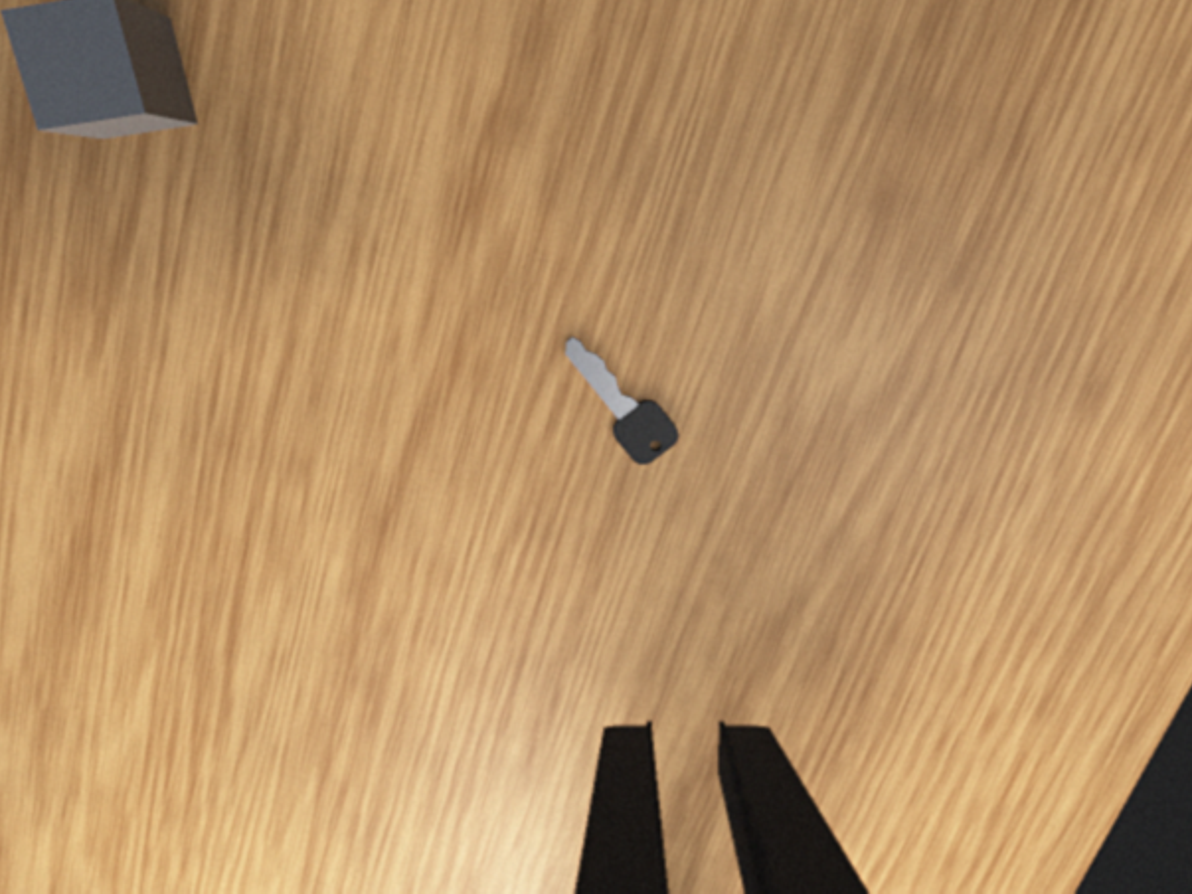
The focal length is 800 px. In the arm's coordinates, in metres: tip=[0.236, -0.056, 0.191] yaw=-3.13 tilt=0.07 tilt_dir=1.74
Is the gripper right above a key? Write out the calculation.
Key: pixel (631, 414)
Spot straight below the gripper: (628, 401)
Offset right in the image: about 0.001 m
Offset up in the image: about -0.005 m
Image right, in the arm's axes = (cos(yaw), sin(yaw)) = (cos(-3.13), sin(-3.13)) = (-1.000, -0.012)
Image up, in the arm's axes = (-sin(yaw), cos(yaw)) = (0.012, -1.000)
Move = offset right * image right + offset up * image up = 0.001 * (-1.000, -0.012) + (-0.005) * (0.012, -1.000) = (-0.001, 0.005) m
Target = tip + move = (0.236, -0.056) + (-0.001, 0.005) = (0.235, -0.051) m
Distance to move = sqrt((-0.001)^2 + 0.005^2) = 0.005 m
Lined up (within 0.02 m)? 0.005 < 0.02, so yes
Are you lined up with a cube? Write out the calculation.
Cube: pixel (99, 66)
Spot straight below the gripper: (628, 401)
Offset right in the image: about -0.149 m
Offset up in the image: about 0.104 m
Image right, in the arm's axes = (cos(yaw), sin(yaw)) = (cos(-3.13), sin(-3.13)) = (-1.000, -0.012)
Image up, in the arm's axes = (-sin(yaw), cos(yaw)) = (0.012, -1.000)
Move = offset right * image right + offset up * image up = -0.149 * (-1.000, -0.012) + 0.104 * (0.012, -1.000) = (0.150, -0.102) m
Target = tip + move = (0.236, -0.056) + (0.150, -0.102) = (0.386, -0.158) m
Distance to move = sqrt(0.150^2 + (-0.102)^2) = 0.181 m
Lined up (within 0.02 m)? 0.181 >= 0.02, so no
